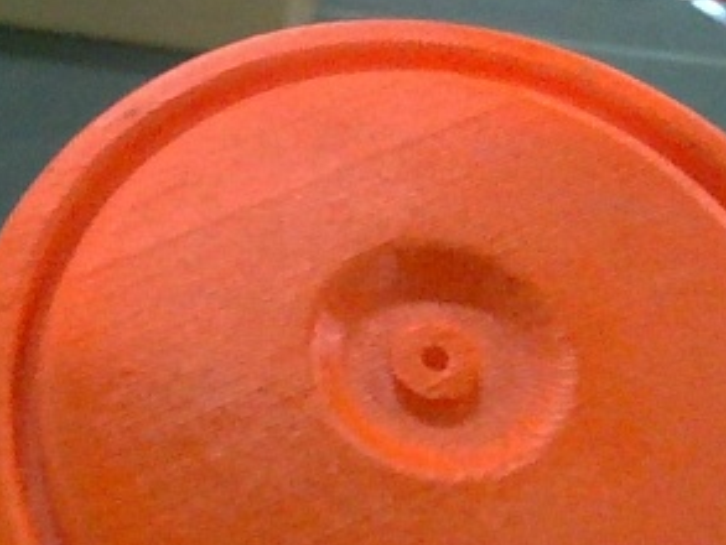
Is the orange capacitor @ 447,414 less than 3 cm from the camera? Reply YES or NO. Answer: NO
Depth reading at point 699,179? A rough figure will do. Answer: It's roughly 7 cm from the lens.
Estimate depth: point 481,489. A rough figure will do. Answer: Looks like 7 cm.
